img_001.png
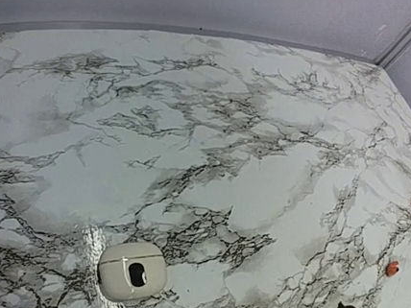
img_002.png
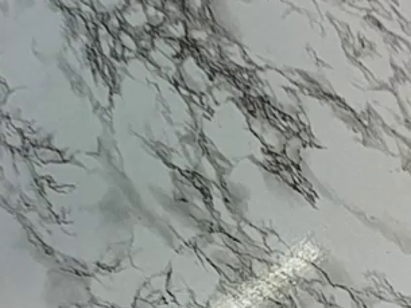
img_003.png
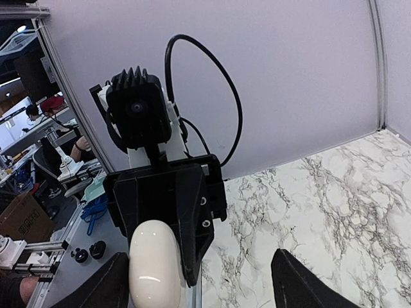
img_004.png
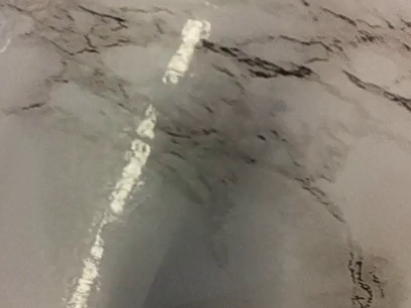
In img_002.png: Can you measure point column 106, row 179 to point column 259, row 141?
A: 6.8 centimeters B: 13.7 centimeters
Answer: B
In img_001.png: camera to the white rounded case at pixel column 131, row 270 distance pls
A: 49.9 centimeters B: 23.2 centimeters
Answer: B
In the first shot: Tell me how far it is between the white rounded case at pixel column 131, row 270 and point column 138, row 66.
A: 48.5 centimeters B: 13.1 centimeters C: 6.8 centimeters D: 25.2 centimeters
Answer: D
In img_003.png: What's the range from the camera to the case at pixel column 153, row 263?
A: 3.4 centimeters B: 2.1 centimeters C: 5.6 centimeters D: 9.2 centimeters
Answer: D
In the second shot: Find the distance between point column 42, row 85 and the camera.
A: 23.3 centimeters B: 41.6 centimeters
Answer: B
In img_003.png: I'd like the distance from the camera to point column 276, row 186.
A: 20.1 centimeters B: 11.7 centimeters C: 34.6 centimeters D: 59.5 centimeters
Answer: D
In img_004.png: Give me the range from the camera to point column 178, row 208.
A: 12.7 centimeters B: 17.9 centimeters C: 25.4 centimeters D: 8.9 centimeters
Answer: D
